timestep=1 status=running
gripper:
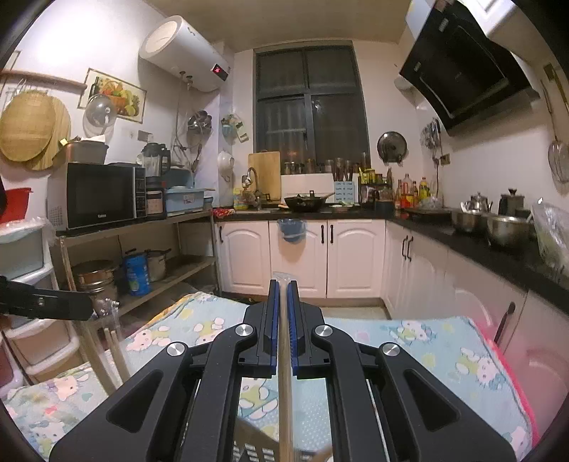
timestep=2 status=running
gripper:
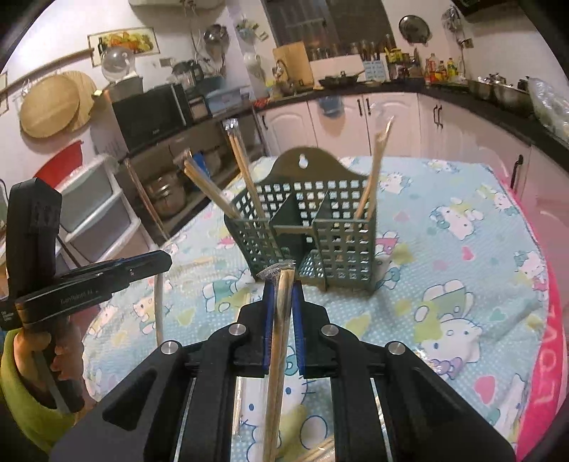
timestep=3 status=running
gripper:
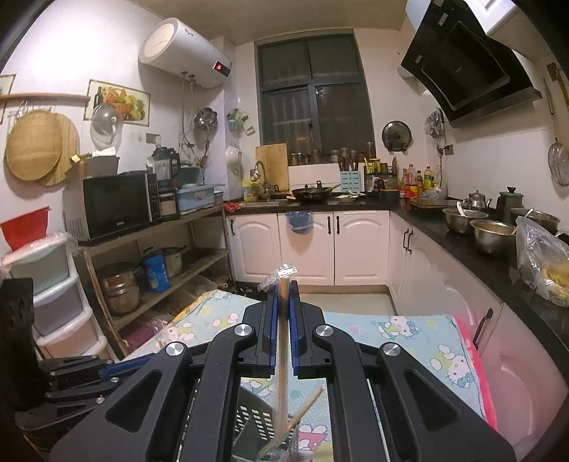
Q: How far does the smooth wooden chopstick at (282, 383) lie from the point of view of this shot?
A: 0.10 m
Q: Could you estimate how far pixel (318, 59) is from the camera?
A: 1.80 m
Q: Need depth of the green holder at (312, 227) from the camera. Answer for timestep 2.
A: 0.22 m
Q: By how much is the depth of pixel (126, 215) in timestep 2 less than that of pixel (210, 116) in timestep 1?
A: 0.93 m
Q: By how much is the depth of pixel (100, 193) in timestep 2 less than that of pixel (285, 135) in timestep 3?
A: 1.50 m
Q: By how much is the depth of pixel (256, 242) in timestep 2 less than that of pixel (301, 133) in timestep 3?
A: 1.82 m
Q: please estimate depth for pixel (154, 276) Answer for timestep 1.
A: 1.03 m
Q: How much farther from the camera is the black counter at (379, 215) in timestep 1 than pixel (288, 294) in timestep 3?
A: 1.28 m
